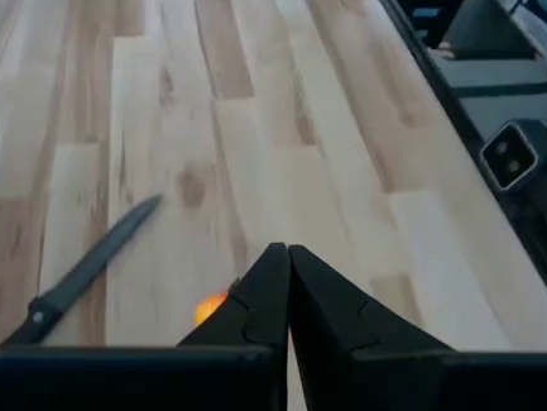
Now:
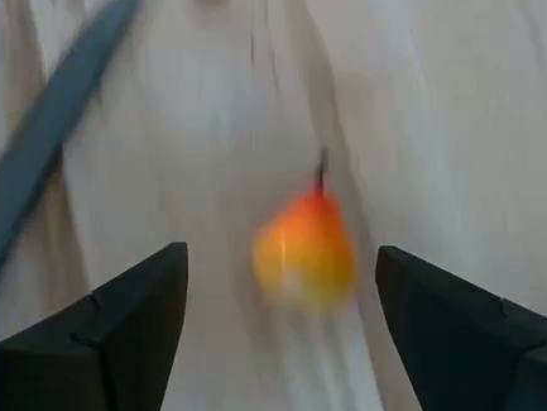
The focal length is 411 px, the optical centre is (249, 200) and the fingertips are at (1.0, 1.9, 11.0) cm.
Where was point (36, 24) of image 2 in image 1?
[108, 208]
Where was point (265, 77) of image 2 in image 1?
[213, 241]
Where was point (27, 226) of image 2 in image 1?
[80, 298]
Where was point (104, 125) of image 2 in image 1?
[129, 255]
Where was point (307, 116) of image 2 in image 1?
[231, 261]
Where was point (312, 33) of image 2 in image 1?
[237, 222]
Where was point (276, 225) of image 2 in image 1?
[206, 302]
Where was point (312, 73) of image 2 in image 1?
[235, 241]
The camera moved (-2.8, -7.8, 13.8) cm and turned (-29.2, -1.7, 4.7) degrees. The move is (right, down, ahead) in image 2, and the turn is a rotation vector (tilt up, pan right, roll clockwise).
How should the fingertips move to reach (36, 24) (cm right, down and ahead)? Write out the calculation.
In image 1: (108, 208)
Lens distortion: small
Corrected for the turn = (108, 208) rotated by (29.2, 1.7, -4.7) degrees = (97, -4)
Disparity in x = 97 - 36 = 61 px
Pixels from centre = 97 - 249 = -152 px
Depth = (focal length * move right - pixels from centre * move ahead) / disparity = (411 * (-2.8) - (-152) * 13.8) / 61 = (-1150.8 - (-2097.6)) / 61 = 946.8 / 61 = 15.5 cm
Right of the camera: about -8.1 cm
Down from the camera: about -6.8 cm
Offset = (right, down, depth) - fingertips = (-8.1, -6.8, 15.5) - (1.0, 1.9, 11.0) = (-9.1, -8.7, 4.5) cm
Between the fingers? no
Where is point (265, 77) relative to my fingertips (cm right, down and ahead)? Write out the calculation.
In image 1: (213, 241)
Lens distortion: small
Corrected for the turn = (213, 241) rotated by (29.2, 1.7, -4.7) degrees = (218, 24)
Disparity in y = 24 - 77 = -53 px
Pixels from centre = 24 - 200 = -176 px
Depth = (focal length * move down - pixels from centre * move ahead) / disparity = (411 * (-7.8) - (-176) * 13.8) / (-53) = (-3205.8 - (-2428.8)) / (-53) = -777 / (-53) = 14.7 cm
Right of the camera = (x - centre x) * depth / focal length = (265 - 249) * 14.7 / 411 = 0.6 cm
Down from the camera = (y - centre y) * depth / focal length = (77 - 200) * 14.7 / 411 = -4.4 cm
Offset = (right, down, depth) - fingertips = (0.6, -4.4, 14.7) - (1.0, 1.9, 11.0) = (-0.4, -6.3, 3.7) cm
Between the fingers? no
